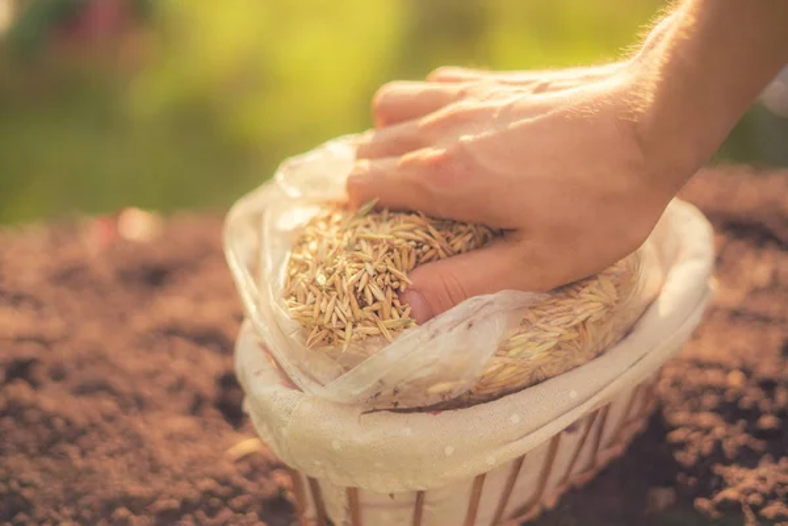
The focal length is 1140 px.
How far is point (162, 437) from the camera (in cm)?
55.6
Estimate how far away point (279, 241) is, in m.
0.498
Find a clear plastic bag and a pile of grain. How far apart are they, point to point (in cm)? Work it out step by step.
Clear plastic bag: at (437, 342), depth ≈ 43.2 cm
Pile of grain: at (376, 276), depth ≈ 45.3 cm
Gap across the image ≈ 3.4 cm
Depth gap = 45.3 - 43.2 = 2.1 cm
Straight-line distance = √(gap across the image² + depth gap²) = √(3.4² + 2.1²) = 4.0 cm
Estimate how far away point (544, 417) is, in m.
0.442
